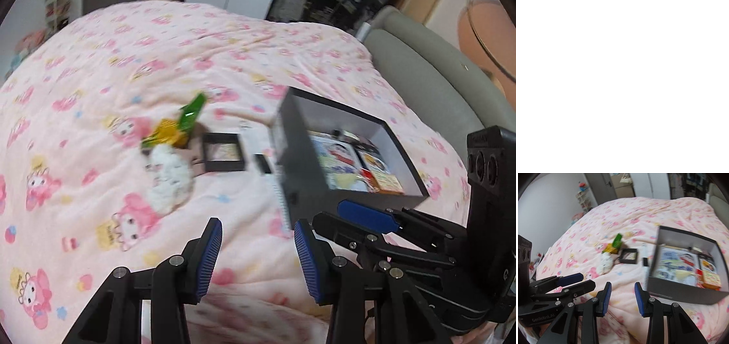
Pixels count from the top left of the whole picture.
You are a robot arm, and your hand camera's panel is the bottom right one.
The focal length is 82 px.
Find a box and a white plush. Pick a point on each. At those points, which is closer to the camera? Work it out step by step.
Box: at (682, 291), depth ≈ 13.8 cm
White plush: at (605, 263), depth ≈ 30.7 cm
Compare the depths: 13.8 < 30.7
Closer to the camera: box
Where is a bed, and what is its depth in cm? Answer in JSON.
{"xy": [636, 216], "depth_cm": 51.7}
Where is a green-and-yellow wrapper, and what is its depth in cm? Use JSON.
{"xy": [615, 245], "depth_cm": 34.1}
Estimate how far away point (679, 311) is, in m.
0.05
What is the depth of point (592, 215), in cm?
82.2
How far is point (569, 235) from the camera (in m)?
0.66
